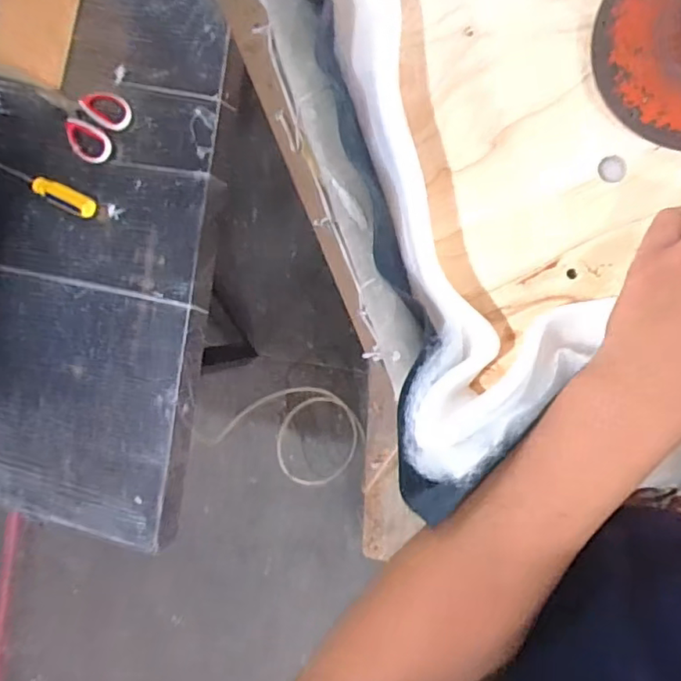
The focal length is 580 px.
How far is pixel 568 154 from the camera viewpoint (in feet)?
1.332

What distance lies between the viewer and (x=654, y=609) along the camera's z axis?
30.8cm

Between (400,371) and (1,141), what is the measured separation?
89.3cm

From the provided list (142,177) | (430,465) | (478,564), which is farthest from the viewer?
(142,177)

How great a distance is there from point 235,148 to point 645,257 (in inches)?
59.92

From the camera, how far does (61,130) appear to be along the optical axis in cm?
94.0

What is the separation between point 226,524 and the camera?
181.8cm

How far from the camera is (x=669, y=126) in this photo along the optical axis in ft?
1.221

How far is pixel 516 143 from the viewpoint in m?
0.418

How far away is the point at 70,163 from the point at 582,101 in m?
0.834

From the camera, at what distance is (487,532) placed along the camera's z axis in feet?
1.065

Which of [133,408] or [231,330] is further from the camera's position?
[231,330]

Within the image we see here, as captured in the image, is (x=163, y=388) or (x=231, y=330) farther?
(x=231, y=330)

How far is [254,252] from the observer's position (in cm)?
178.4

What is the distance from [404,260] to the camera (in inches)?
17.13

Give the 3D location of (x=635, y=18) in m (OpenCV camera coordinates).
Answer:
(0.199, -0.217, 0.377)

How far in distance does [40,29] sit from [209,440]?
121.7cm

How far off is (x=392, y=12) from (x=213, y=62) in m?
0.564

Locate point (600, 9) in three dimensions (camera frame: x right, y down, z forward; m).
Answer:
(0.178, -0.227, 0.383)

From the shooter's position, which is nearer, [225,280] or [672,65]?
[672,65]

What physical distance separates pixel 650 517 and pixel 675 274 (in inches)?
7.65

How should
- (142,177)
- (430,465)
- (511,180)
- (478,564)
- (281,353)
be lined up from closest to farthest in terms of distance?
1. (478,564)
2. (430,465)
3. (511,180)
4. (142,177)
5. (281,353)

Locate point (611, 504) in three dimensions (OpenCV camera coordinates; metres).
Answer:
(0.147, 0.089, 0.318)
